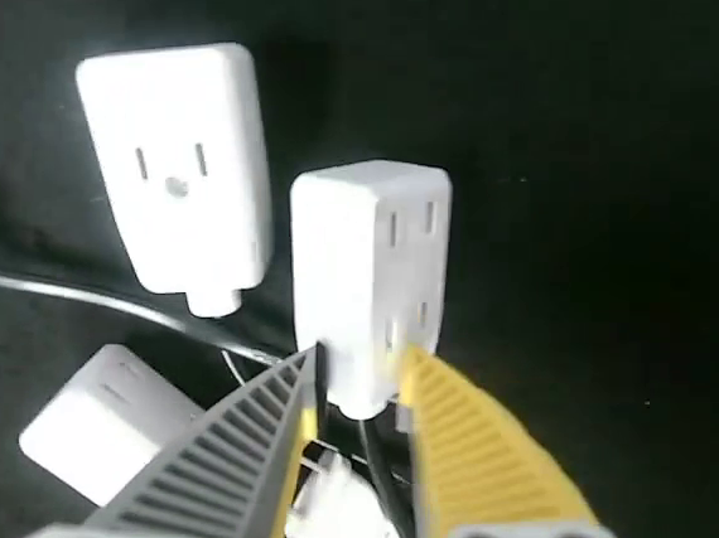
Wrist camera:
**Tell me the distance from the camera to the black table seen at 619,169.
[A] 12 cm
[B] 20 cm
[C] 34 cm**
[A]

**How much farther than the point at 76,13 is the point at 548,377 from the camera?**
2 cm

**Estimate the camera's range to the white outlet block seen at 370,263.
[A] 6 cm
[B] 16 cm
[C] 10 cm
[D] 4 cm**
[C]

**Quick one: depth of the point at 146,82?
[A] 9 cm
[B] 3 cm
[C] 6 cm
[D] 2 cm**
[A]

